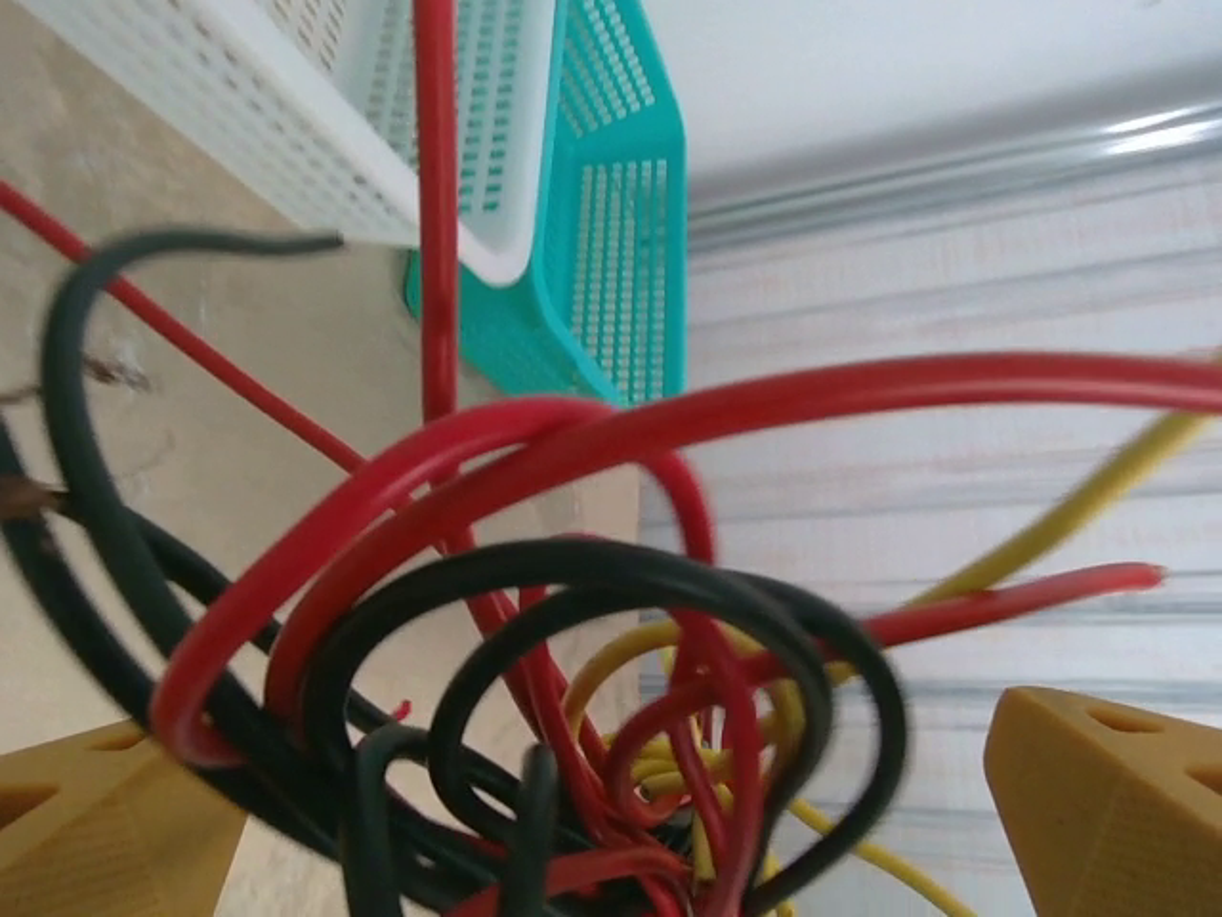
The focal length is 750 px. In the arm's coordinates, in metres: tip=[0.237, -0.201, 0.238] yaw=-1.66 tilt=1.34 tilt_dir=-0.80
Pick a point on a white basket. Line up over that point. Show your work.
White basket: at (294, 90)
Spot straight below the gripper: left of the picture
Offset right in the picture: about 0.027 m
Offset up in the picture: about 0.177 m
Picture right, in the arm's axes = (cos(yaw), sin(yaw)) = (cos(-1.66), sin(-1.66)) = (-0.089, -0.996)
Picture up, in the arm's axes = (-sin(yaw), cos(yaw)) = (0.996, -0.089)
Move = offset right * picture right + offset up * picture up = 0.027 * (-0.089, -0.996) + 0.177 * (0.996, -0.089) = (0.174, -0.043) m
New position = tip + move = (0.237, -0.201) + (0.174, -0.043) = (0.411, -0.244) m
Distance to move = sqrt(0.174^2 + (-0.043)^2) = 0.179 m
Lined up before the move (within 0.02 m)? 0.179 >= 0.02, so no
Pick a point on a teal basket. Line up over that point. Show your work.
Teal basket: at (569, 342)
Spot straight below the gripper: left of the picture
Offset right in the picture: about 0.222 m
Offset up in the picture: about 0.197 m
Picture right, in the arm's axes = (cos(yaw), sin(yaw)) = (cos(-1.66), sin(-1.66)) = (-0.089, -0.996)
Picture up, in the arm's axes = (-sin(yaw), cos(yaw)) = (0.996, -0.089)
Move = offset right * picture right + offset up * picture up = 0.222 * (-0.089, -0.996) + 0.197 * (0.996, -0.089) = (0.176, -0.239) m
New position = tip + move = (0.237, -0.201) + (0.176, -0.239) = (0.413, -0.440) m
Distance to move = sqrt(0.176^2 + (-0.239)^2) = 0.297 m
Lined up before the move (within 0.02 m)? 0.297 >= 0.02, so no
